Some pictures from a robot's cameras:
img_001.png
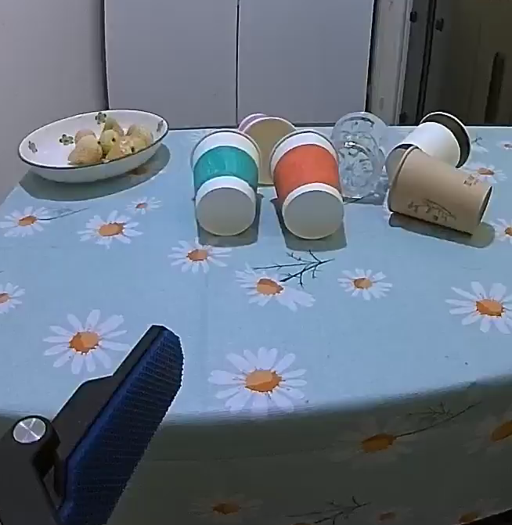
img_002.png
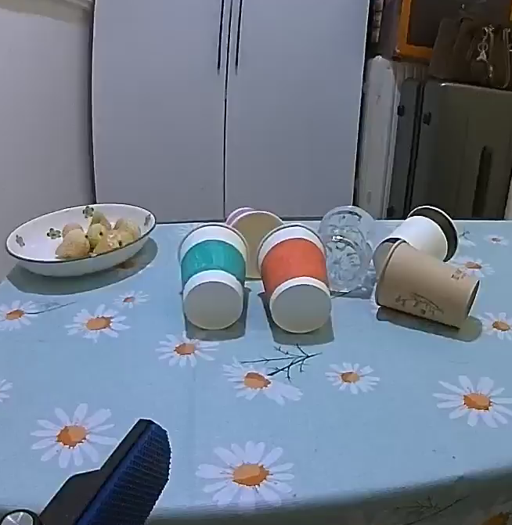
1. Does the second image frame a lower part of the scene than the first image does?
no
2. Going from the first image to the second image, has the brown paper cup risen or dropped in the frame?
dropped
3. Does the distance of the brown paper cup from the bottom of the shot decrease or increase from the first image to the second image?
decrease
